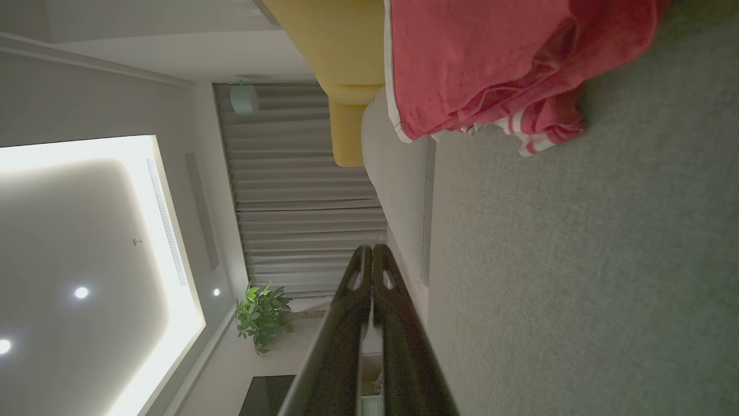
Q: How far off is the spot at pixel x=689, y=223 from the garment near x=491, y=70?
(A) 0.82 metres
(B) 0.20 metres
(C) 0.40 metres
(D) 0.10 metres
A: D
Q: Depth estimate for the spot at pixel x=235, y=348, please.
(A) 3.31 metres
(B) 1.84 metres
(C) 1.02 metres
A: A
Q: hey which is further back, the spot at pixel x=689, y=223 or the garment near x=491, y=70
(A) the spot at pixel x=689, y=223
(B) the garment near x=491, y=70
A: B
